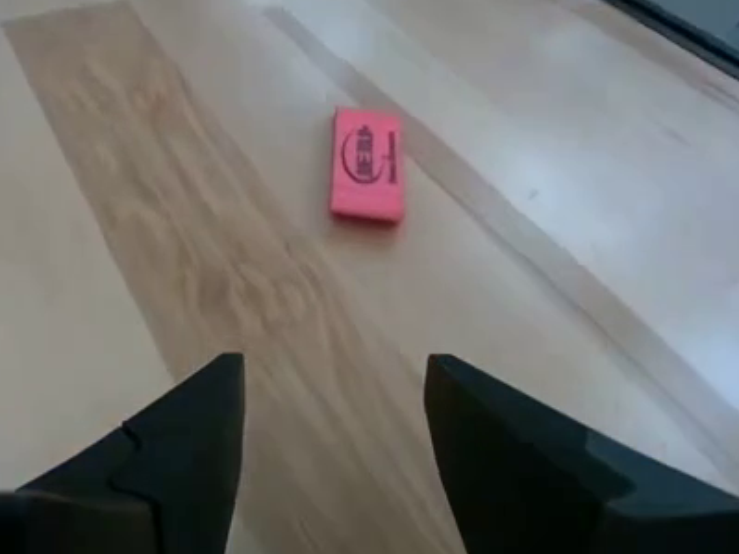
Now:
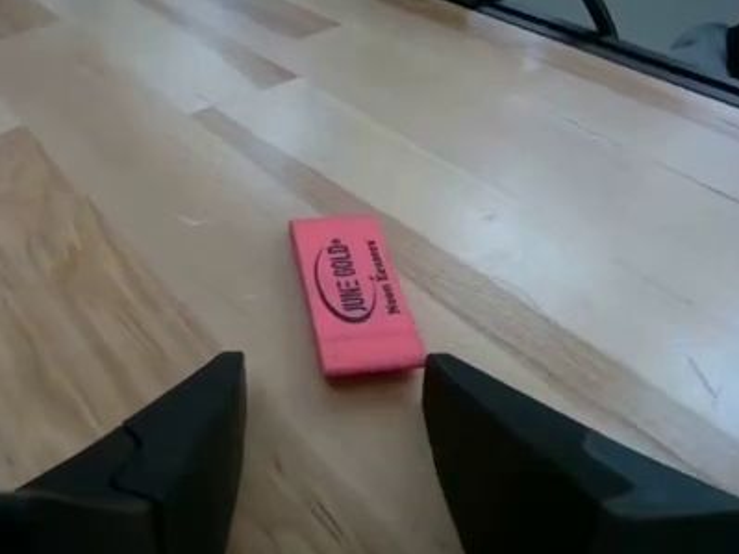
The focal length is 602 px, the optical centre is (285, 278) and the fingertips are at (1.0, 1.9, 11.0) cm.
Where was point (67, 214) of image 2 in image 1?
[158, 73]
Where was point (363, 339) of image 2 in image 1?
[365, 196]
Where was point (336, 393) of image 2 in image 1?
[340, 230]
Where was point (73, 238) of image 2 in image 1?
[161, 88]
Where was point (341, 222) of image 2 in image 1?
[373, 115]
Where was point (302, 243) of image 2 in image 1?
[340, 125]
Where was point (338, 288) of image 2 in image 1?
[357, 159]
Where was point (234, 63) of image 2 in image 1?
out of view
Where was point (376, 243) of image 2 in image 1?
[395, 134]
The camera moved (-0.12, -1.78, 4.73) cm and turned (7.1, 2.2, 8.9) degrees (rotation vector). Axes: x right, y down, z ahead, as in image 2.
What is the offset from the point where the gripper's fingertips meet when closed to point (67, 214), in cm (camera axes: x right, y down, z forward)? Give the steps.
In image 1: (158, 73)
Lens distortion: small
With the camera's turn undone = (158, 73) rotated by (-7.1, -2.2, -8.9) degrees = (114, 175)
Disparity in x = 114 - 67 = 47 px
Pixels from centre = 114 - 285 = -171 px
Depth = (focal length · move right - pixels from centre · move ahead) / disparity = (602 · (-0.12) - (-171) · 4.73) / 47 = (-72.24 - (-808.83)) / 47 = 736.59 / 47 = 15.7 cm
Right of the camera = (x - centre x) · depth / focal length = (67 - 285) · 15.7 / 602 = -5.7 cm
Down from the camera = (y - centre y) · depth / focal length = (214 - 278) · 15.7 / 602 = -1.7 cm
From the fingertips = (right, down, depth) - fingertips = (-5.7, -1.7, 15.7) - (1.0, 1.9, 11.0) = (-6.7, -3.6, 4.7) cm
Between the fingers? no
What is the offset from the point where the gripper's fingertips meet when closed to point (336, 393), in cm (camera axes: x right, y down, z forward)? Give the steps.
In image 1: (340, 230)
Lens distortion: small
With the camera's turn undone = (340, 230) rotated by (-7.1, -2.2, -8.9) degrees = (314, 298)
Disparity in y = 298 - 393 = -95 px
Pixels from centre = 298 - 278 = 20 px
Depth = (focal length · move down - pixels from centre · move ahead) / disparity = (602 · (-1.78) - 20 · 4.73) / (-95) = (-1071.56 - 94.6) / (-95) = -1166.16 / (-95) = 12.3 cm
Right of the camera = (x - centre x) · depth / focal length = (336 - 285) · 12.3 / 602 = 1.0 cm
Down from the camera = (y - centre y) · depth / focal length = (393 - 278) · 12.3 / 602 = 2.3 cm
From the fingertips = (right, down, depth) - fingertips = (1.0, 2.3, 12.3) - (1.0, 1.9, 11.0) = (0.0, 0.4, 1.3) cm
Between the fingers? maybe
